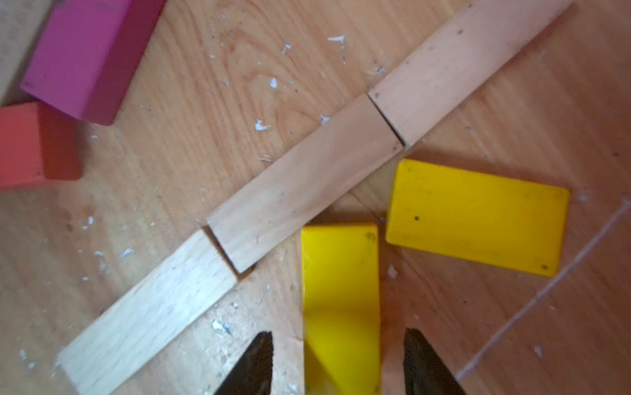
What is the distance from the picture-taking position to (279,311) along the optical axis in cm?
12.1

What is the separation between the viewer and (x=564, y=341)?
10.2 centimetres

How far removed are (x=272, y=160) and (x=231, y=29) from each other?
0.187 ft

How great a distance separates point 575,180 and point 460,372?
8.5cm

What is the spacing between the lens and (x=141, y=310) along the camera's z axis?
0.377 feet

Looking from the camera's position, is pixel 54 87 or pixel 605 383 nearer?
pixel 605 383

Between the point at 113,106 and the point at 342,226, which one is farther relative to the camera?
the point at 113,106

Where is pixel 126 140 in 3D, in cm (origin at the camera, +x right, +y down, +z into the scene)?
(-8.4, -2.4, 13.2)

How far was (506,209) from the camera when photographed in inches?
3.63

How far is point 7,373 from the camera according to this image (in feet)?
0.46

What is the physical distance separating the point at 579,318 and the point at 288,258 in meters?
0.12

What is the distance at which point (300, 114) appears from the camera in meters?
0.12

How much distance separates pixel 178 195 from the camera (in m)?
0.13

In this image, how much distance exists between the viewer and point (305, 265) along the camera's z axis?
10.5 cm

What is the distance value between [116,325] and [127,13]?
0.381ft

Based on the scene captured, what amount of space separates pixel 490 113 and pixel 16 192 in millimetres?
213

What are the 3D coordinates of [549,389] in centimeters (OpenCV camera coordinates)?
(9.2, 7.0, 10.3)

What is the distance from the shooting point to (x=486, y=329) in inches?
4.22

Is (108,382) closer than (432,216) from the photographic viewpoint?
No

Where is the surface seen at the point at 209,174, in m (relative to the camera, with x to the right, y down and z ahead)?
(-0.045, -0.010, 0.125)

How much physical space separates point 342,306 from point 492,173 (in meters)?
0.08
